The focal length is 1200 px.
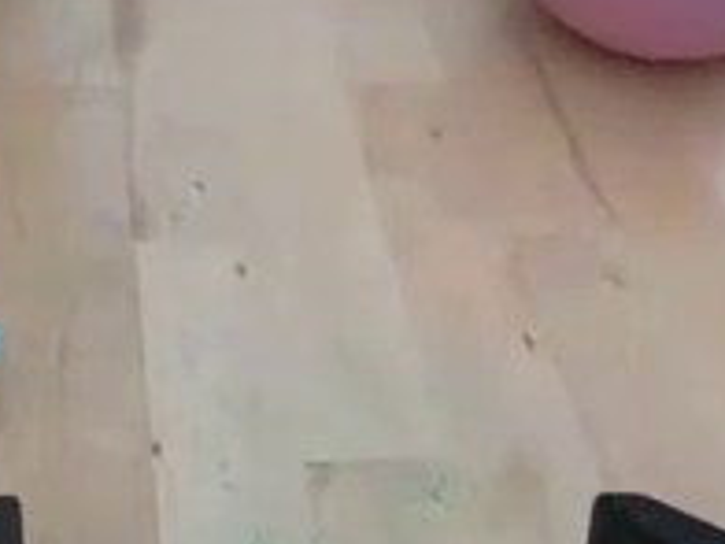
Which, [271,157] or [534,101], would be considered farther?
[534,101]

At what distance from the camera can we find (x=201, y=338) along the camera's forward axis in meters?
0.398

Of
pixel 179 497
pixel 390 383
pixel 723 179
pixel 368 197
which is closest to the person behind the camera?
pixel 179 497

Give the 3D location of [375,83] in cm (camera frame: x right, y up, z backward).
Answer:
(0.3, 7.9, -51.8)

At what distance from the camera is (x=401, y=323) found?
1.380ft

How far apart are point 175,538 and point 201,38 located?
9.97 inches

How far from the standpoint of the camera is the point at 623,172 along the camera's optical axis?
507 millimetres

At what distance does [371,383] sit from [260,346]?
0.039 meters

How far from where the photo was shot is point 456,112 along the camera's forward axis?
1.692 ft

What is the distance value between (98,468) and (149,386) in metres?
0.036

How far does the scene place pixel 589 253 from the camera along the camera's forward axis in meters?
0.467

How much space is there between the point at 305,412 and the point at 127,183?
0.121m

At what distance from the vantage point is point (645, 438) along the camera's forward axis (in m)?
0.405

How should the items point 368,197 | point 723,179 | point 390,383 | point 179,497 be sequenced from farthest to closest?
point 723,179 > point 368,197 > point 390,383 > point 179,497

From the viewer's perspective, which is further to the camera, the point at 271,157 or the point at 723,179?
the point at 723,179

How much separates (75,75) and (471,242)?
0.174m

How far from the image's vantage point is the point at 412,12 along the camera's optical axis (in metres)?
0.564

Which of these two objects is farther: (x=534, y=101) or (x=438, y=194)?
(x=534, y=101)

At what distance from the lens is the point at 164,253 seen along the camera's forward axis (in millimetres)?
423

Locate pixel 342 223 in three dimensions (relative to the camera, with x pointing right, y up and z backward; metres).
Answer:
(-0.009, 0.017, -0.451)

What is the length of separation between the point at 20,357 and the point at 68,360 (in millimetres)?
16

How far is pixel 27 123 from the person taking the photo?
458mm

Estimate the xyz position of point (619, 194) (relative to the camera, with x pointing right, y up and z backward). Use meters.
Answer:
(0.099, 0.030, -0.496)
